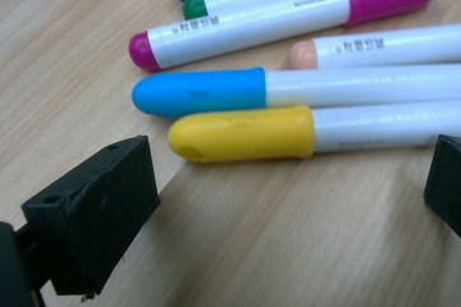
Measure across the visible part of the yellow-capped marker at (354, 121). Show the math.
Real size ≈ 1.5 cm
Endpoints: (354, 106), (356, 149)
Apparent size = √((356 - 354)² + (149 - 106)²) = 43 px
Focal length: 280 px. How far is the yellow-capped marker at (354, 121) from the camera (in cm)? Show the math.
Distance from the camera = focal length × real size / apparent size = 280 × 1.5 / 43 = 9.8 cm
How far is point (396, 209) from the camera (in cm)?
9.4
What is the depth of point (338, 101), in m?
0.10
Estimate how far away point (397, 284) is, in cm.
8.5
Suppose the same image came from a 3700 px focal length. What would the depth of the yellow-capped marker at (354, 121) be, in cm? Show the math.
Distance from the camera = focal length × real size / apparent size = 3700 × 1.5 / 43 = 129.1 cm
